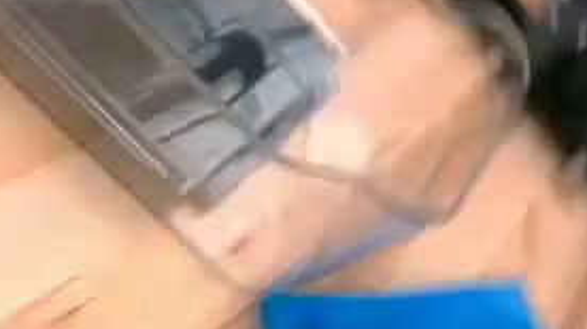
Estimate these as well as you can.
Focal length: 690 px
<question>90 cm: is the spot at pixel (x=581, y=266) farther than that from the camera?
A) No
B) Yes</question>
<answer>A)</answer>
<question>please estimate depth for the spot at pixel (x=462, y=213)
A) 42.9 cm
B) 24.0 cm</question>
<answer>A)</answer>
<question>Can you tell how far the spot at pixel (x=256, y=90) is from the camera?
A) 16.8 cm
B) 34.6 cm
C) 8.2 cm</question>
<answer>B)</answer>
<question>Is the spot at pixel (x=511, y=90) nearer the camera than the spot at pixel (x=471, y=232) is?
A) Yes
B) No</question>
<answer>B)</answer>
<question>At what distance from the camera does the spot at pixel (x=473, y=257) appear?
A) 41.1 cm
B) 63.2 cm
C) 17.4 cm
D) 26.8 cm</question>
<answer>A)</answer>
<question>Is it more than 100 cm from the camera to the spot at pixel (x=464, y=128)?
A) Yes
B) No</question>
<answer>B)</answer>
